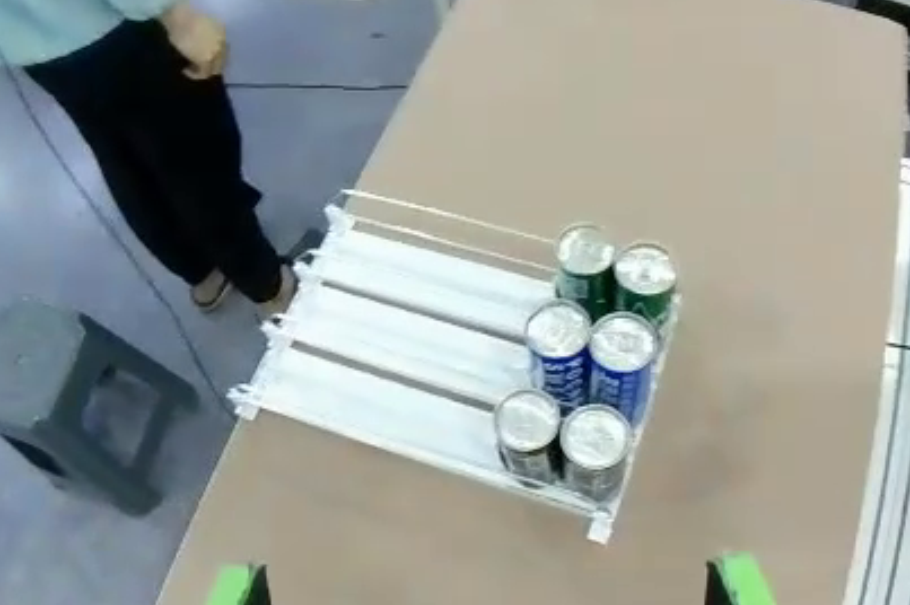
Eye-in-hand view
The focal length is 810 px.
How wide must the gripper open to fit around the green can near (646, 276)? 0.047 meters
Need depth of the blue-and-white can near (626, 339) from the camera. 0.621 meters
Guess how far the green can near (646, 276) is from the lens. 0.646 meters
